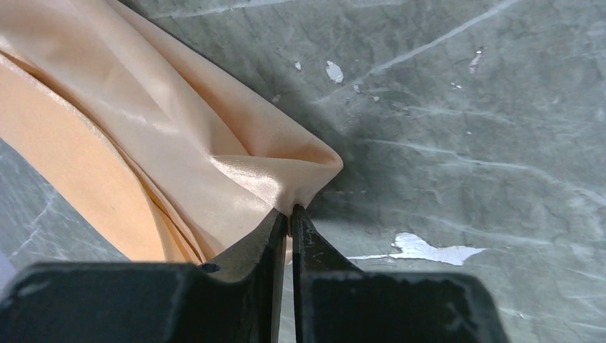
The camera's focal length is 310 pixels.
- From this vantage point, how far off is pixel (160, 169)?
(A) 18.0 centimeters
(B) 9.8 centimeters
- (A) 18.0 centimeters
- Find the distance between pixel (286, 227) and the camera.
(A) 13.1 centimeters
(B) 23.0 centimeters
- (A) 13.1 centimeters
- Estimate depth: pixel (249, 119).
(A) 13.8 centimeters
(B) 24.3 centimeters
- (A) 13.8 centimeters
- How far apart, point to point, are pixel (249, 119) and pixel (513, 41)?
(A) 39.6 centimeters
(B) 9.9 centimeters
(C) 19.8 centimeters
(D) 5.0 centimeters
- (B) 9.9 centimeters
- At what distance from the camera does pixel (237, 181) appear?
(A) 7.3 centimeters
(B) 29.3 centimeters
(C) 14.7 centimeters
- (C) 14.7 centimeters
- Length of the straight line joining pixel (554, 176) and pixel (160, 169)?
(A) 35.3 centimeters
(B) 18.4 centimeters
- (B) 18.4 centimeters
